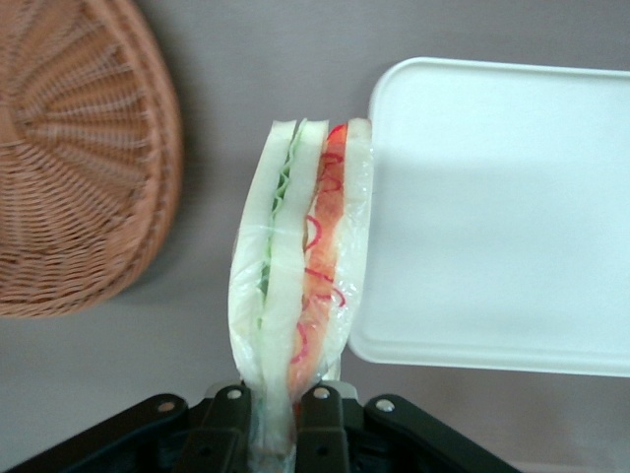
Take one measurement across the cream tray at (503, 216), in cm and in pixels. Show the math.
True span ≈ 27.0 cm
Opposite edges: (489, 368), (506, 64)
Span in pixels = sqrt((506 - 489)^2 + (368 - 64)^2) = 304 px
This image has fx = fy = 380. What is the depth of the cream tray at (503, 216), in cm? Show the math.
Depth = focal length * true span / span in pixels = 380 * 27.0 / 304 = 33.8 cm
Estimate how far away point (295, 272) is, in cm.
12.9
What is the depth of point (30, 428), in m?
0.420
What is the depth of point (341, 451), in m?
0.085
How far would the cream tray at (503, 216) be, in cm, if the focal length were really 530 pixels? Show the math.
Depth = focal length * true span / span in pixels = 530 * 27.0 / 304 = 47.1 cm
